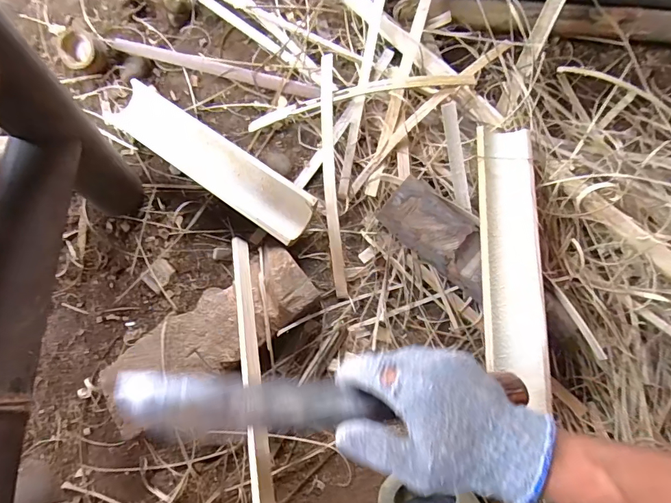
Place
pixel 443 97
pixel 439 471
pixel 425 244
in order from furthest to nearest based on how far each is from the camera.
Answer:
pixel 443 97 > pixel 425 244 > pixel 439 471

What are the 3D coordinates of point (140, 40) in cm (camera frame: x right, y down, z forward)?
(-31.7, -34.2, 65.6)

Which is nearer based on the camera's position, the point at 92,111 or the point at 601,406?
the point at 601,406

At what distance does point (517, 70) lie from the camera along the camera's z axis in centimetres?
58.3

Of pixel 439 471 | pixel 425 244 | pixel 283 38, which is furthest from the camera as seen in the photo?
pixel 283 38

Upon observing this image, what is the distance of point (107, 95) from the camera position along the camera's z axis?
2.107 ft

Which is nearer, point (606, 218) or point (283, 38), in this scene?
point (606, 218)

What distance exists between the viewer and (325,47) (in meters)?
0.66

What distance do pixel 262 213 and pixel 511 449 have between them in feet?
1.36

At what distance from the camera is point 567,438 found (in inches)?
12.21

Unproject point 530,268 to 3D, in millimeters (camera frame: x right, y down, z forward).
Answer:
(225, 20, 504)

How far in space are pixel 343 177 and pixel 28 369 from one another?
43.7 cm

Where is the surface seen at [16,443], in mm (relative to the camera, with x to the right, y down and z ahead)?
(-275, 165, 341)

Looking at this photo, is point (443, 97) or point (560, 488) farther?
point (443, 97)

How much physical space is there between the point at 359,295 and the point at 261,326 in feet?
0.46

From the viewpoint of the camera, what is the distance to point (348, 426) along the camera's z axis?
302mm

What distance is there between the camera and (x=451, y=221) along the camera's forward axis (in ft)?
1.73

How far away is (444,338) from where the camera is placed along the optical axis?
0.57 m

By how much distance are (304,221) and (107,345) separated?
1.060 ft

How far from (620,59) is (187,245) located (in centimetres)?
73.8

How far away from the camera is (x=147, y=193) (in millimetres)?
609

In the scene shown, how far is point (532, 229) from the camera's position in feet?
1.69

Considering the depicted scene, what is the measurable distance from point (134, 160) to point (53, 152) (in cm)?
21.8
